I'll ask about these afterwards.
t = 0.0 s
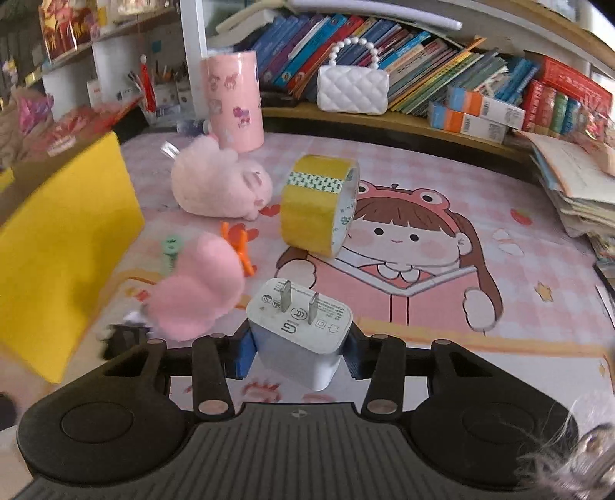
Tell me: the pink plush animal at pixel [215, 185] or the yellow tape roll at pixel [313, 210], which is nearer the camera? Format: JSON {"value": "yellow tape roll"}
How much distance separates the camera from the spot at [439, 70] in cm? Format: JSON {"value_cm": 39.6}
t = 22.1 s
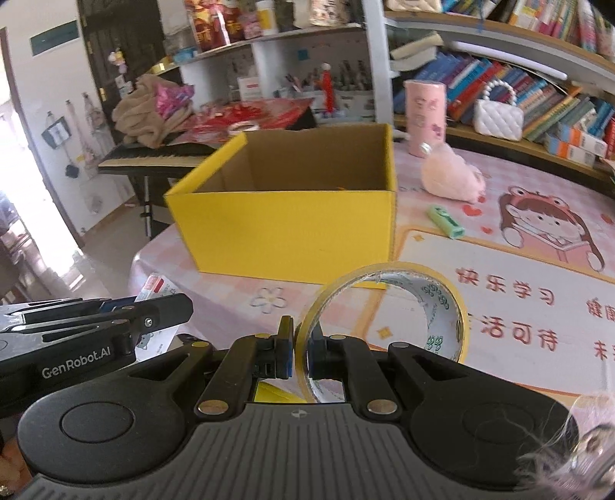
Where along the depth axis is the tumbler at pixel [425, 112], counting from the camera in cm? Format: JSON {"value_cm": 48.5}
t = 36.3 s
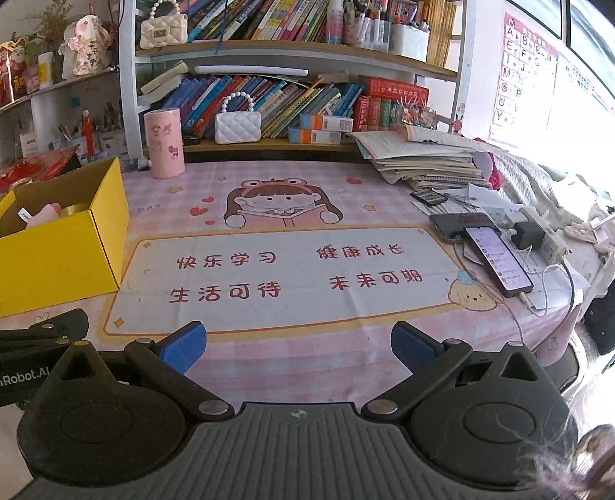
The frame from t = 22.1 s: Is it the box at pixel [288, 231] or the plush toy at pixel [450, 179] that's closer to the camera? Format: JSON {"value": "box"}
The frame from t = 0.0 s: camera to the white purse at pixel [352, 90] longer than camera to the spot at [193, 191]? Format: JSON {"value": true}
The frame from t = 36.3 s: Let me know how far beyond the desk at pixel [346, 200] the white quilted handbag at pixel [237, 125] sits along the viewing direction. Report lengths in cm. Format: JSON {"value_cm": 13.7}
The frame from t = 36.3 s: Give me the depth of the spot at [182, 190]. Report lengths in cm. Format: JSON {"value_cm": 56.8}
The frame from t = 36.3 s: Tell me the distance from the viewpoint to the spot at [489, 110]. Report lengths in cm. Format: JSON {"value_cm": 98.9}
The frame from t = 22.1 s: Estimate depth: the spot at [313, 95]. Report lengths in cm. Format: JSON {"value_cm": 84.6}
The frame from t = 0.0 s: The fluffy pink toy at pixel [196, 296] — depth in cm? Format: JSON {"value_cm": 17.6}
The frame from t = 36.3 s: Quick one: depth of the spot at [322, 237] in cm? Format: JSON {"value_cm": 45.4}
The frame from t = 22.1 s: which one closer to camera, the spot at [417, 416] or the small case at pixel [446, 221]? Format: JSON {"value": "spot at [417, 416]"}
